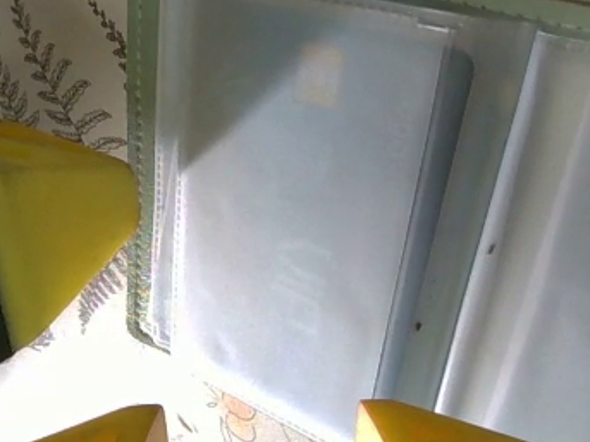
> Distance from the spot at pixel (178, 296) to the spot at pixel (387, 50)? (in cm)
Around 8.6 cm.
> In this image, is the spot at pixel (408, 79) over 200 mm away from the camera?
No.
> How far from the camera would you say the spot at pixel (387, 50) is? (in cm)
Around 11.1 cm.
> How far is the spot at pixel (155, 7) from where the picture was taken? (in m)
Around 0.146 m.
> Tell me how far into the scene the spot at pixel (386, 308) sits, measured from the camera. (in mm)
Around 130 mm.
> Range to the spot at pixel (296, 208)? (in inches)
Around 5.2 in.
